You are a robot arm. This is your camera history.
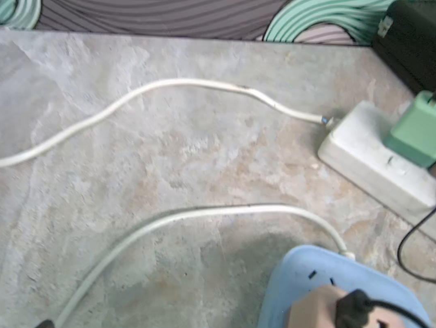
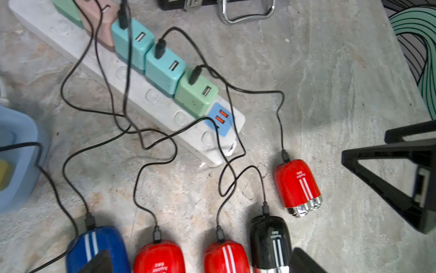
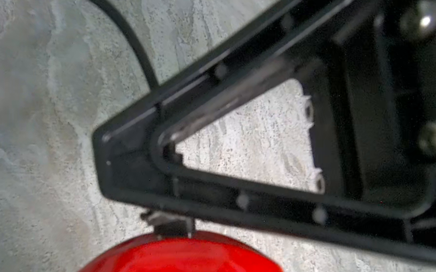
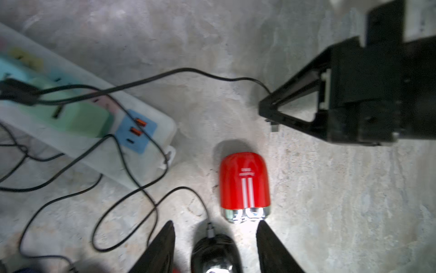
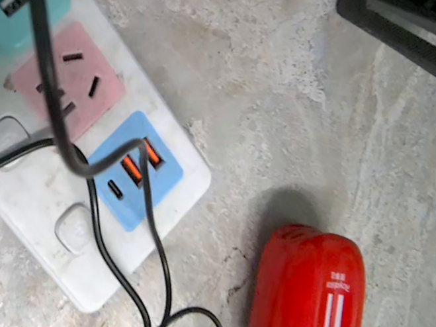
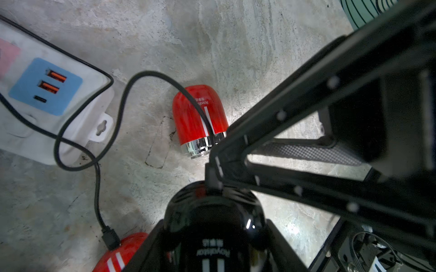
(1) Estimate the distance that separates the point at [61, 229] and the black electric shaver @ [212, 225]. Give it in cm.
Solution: 15.2
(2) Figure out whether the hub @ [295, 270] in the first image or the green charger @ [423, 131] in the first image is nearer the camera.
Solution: hub
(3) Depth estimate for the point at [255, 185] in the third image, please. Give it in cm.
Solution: 7.1
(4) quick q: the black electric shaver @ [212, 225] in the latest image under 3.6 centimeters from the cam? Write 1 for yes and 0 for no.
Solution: 0
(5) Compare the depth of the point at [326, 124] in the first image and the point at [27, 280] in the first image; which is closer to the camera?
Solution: point at [27, 280] in the first image
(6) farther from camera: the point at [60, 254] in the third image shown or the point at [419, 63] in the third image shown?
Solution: point at [60, 254] in the third image shown
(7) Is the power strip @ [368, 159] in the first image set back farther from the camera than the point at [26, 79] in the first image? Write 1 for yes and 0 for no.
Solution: 0
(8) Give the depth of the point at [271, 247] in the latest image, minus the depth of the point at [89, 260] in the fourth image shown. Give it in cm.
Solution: -9.7
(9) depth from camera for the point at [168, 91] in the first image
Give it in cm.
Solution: 31.6
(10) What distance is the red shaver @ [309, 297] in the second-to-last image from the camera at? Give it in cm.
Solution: 24.1
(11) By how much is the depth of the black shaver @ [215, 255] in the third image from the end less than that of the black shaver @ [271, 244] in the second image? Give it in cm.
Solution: 8.5
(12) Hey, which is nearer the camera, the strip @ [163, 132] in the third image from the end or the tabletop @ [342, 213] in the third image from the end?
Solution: strip
